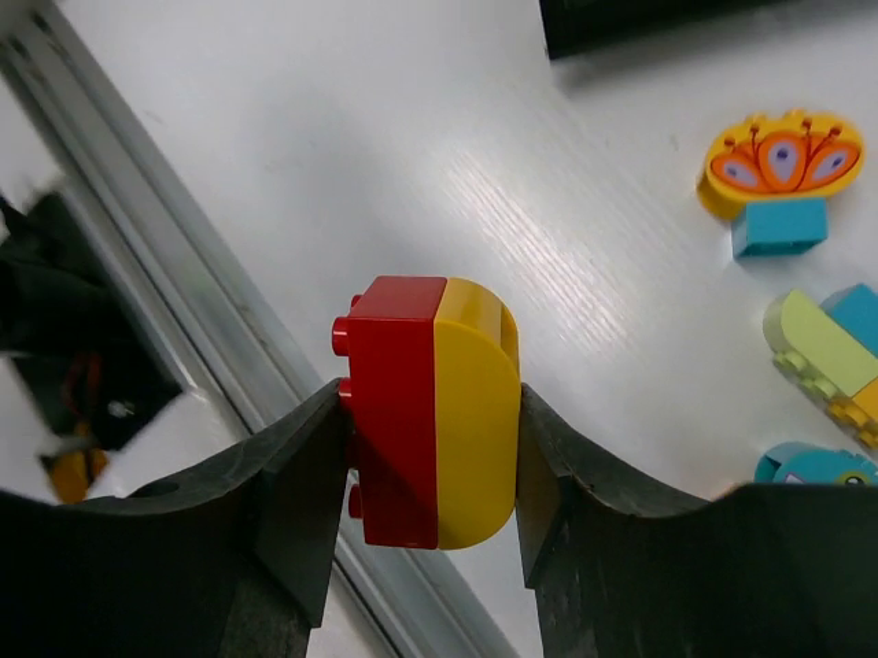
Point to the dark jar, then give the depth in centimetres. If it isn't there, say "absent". absent
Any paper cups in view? no
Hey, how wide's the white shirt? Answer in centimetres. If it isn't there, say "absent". absent
How long does the red-and-yellow brick measure from end to end? Answer in centimetres. If it isn't there, say "absent". ~6.9 centimetres
